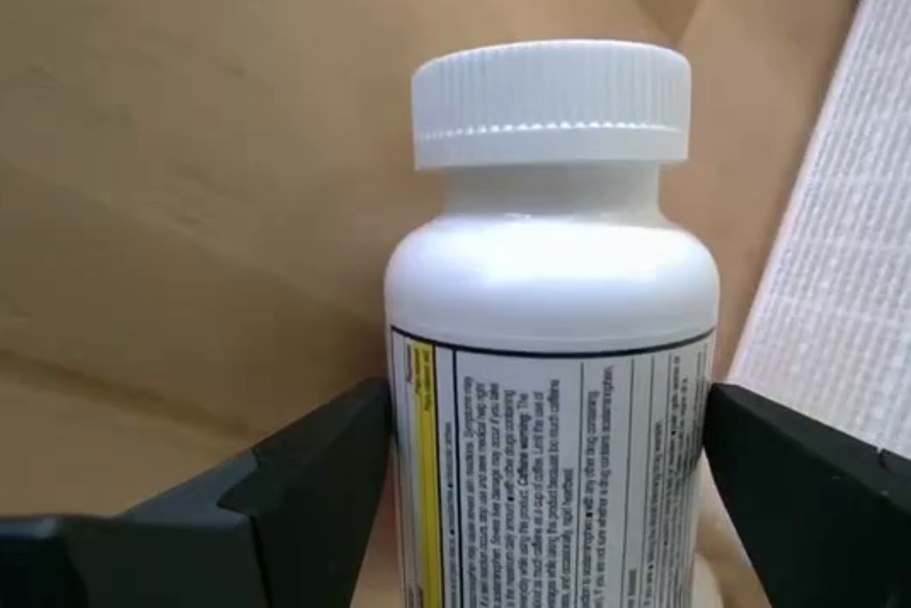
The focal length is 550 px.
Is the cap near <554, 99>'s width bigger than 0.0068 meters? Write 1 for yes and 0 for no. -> 1
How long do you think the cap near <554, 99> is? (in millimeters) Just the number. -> 45
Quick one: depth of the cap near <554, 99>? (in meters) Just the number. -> 0.079
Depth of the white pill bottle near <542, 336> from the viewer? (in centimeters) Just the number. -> 8.0
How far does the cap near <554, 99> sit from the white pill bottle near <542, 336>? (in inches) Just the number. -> 1.3
